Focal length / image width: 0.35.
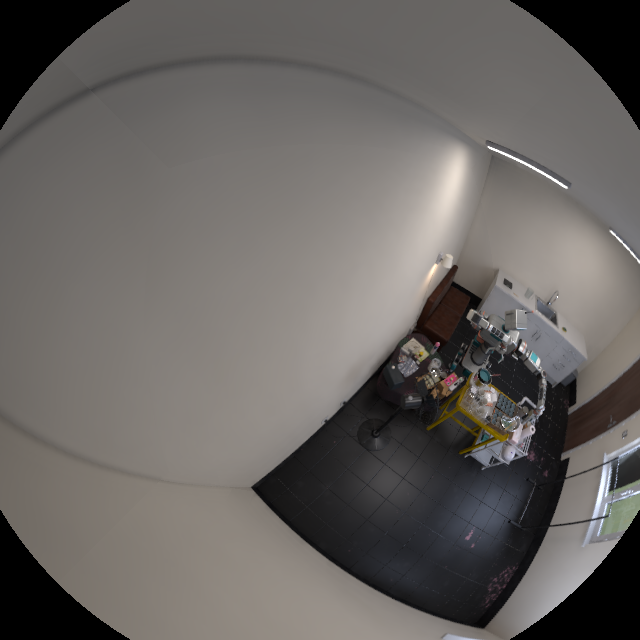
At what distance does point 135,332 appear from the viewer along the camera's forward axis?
31.8cm

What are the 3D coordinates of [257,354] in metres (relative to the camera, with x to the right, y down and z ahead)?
(-0.188, 0.104, 0.650)

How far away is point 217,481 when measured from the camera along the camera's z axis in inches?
38.78

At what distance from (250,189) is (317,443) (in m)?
2.347

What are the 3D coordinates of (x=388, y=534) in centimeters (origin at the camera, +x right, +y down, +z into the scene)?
(67.5, 211.2, 140.9)

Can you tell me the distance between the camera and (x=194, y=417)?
1.871ft

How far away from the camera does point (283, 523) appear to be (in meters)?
1.367

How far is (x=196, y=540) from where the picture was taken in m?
0.425

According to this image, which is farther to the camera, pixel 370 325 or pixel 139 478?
pixel 370 325

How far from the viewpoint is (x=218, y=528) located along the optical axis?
614 millimetres

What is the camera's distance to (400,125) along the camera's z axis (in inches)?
19.61

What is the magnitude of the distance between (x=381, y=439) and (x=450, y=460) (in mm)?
901

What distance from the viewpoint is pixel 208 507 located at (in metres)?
0.717

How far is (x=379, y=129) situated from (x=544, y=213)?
11.253 ft

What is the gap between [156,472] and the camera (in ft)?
1.759

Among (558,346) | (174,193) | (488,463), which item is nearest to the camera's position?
(174,193)

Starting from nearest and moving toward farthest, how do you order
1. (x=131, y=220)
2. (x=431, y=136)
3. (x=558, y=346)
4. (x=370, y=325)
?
(x=131, y=220) → (x=431, y=136) → (x=370, y=325) → (x=558, y=346)

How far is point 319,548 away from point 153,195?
8.407 feet

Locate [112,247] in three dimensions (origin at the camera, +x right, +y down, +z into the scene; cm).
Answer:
(-30.9, -10.8, 21.9)

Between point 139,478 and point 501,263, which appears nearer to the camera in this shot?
point 139,478

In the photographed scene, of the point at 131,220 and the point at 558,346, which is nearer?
the point at 131,220

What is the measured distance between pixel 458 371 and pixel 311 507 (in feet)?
8.210

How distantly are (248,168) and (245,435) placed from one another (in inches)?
40.04
